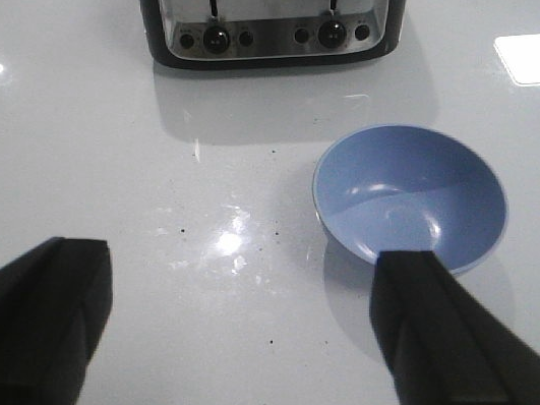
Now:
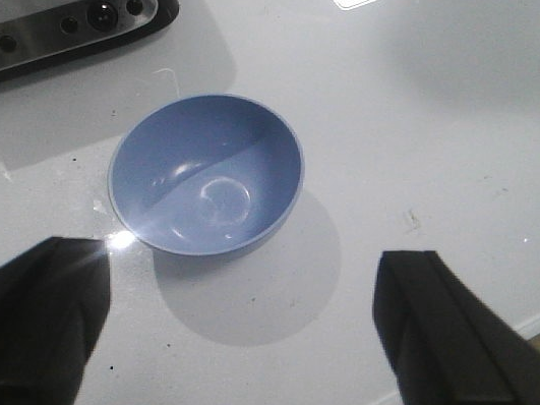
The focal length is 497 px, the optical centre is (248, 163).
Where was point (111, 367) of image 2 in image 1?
[270, 342]
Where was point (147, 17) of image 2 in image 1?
[370, 44]
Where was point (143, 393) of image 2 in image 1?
[295, 376]
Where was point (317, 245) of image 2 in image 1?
[493, 304]
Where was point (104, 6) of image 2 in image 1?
[336, 26]
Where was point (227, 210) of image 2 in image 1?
[407, 239]
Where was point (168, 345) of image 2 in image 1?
[325, 342]
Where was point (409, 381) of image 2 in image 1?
on the gripper
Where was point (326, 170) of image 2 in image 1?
[518, 234]
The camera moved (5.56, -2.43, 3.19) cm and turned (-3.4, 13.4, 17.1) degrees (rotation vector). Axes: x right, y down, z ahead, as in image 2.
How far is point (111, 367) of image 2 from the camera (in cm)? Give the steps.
Match in image 1: (270, 342)
Lens distortion: small
Corrected for the turn = (270, 342) rotated by (3.4, -13.4, -17.1) degrees = (202, 313)
Shift in x = 202 - 111 = 91 px
Pixels from centre = 202 - 248 = -46 px
Depth = (focal length * move right - pixels from centre * move ahead) / shift = (497 * 5.56 - (-46) * 3.19) / 91 = (2763.32 - (-146.74)) / 91 = 2910.06 / 91 = 32.0 cm
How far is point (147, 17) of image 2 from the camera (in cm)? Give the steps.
Match in image 1: (370, 44)
Lens distortion: small
Corrected for the turn = (370, 44) rotated by (3.4, -13.4, -17.1) degrees = (210, 2)
Shift in x = 210 - 147 = 63 px
Pixels from centre = 210 - 248 = -38 px
Depth = (focal length * move right - pixels from centre * move ahead) / shift = (497 * 5.56 - (-38) * 3.19) / 63 = (2763.32 - (-121.22)) / 63 = 2884.54 / 63 = 45.8 cm
